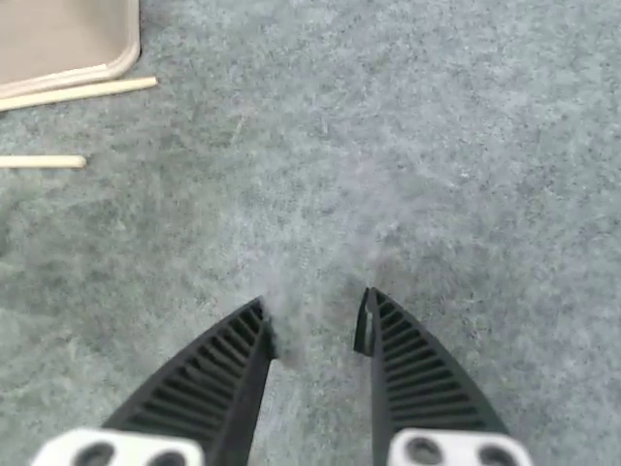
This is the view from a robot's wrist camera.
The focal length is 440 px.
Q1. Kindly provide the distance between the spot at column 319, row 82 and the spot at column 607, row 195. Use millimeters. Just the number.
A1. 146

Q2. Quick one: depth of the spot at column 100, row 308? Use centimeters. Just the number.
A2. 18.9

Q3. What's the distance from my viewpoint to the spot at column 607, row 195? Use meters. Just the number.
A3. 0.193

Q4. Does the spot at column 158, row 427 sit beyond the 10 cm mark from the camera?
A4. No

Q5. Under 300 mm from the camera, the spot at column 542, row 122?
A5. Yes

